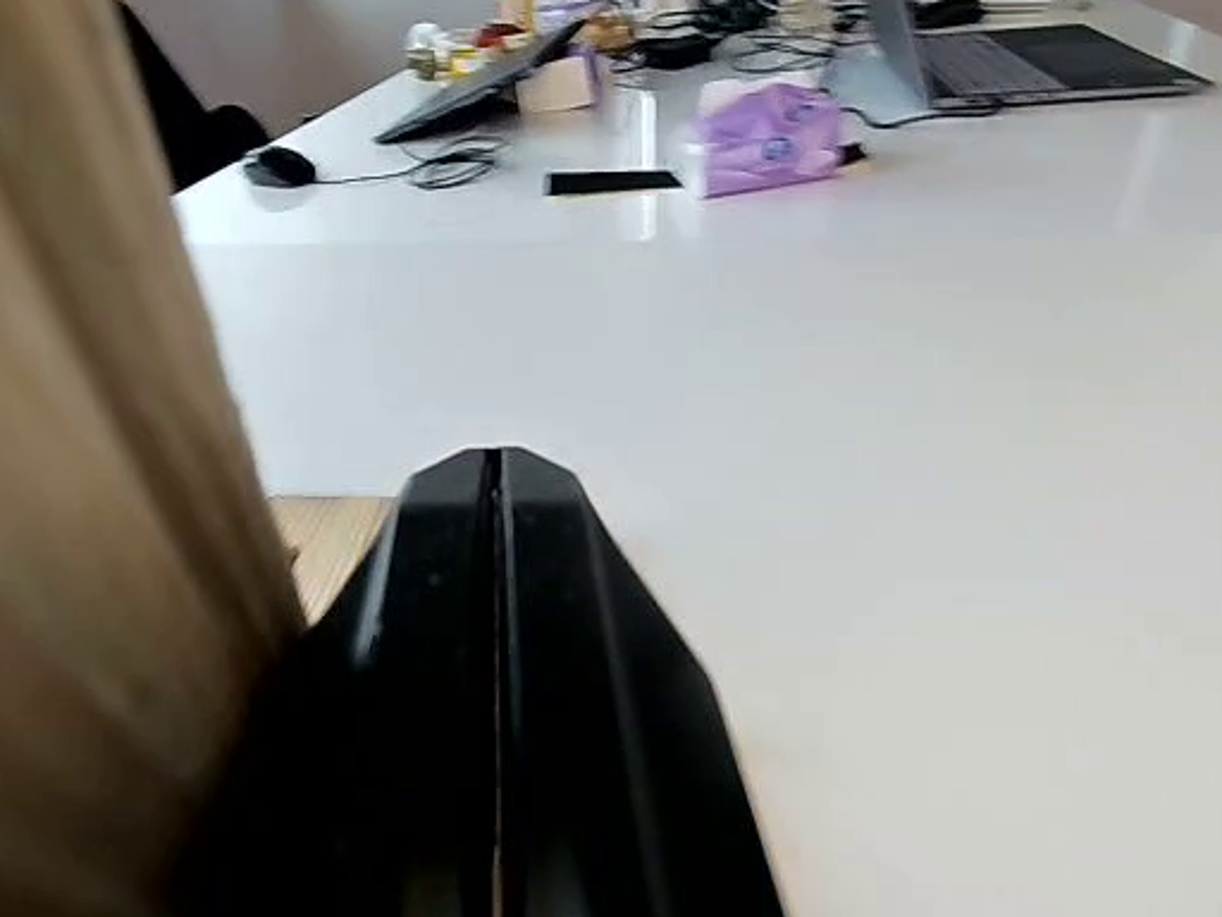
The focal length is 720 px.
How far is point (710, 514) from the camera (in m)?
0.32
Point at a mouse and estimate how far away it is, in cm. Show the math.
Location: (275, 165)
Opposite edges: (247, 167), (316, 167)
Span in pixels = 316 - 247 = 69 px
Actual span ~ 8.4 cm
Depth = focal length * actual span / span in pixels = 720 * 8.4 / 69 = 87.7 cm
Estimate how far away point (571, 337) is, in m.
0.46
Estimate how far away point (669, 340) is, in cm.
43.9
